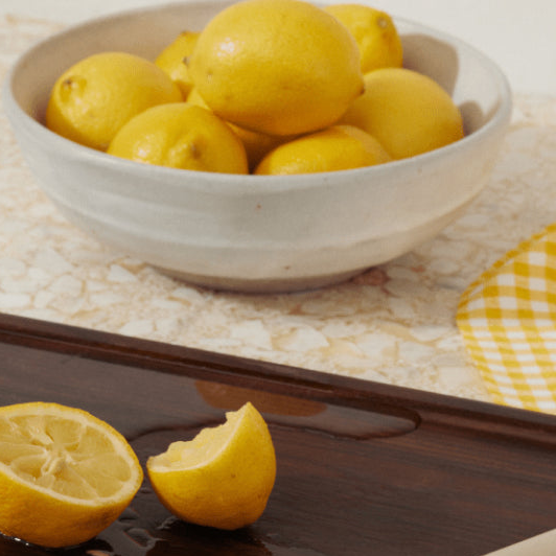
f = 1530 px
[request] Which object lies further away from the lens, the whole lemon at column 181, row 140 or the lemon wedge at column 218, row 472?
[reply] The whole lemon is deeper.
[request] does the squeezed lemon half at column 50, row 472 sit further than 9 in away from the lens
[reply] Yes.
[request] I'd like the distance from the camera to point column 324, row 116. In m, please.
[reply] Close to 0.669 m.
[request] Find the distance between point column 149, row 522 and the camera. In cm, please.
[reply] I'd say 56.8 cm.
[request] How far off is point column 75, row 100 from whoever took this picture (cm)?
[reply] That's 70.1 cm.
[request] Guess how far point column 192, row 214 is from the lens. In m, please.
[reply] 0.654 m or so.
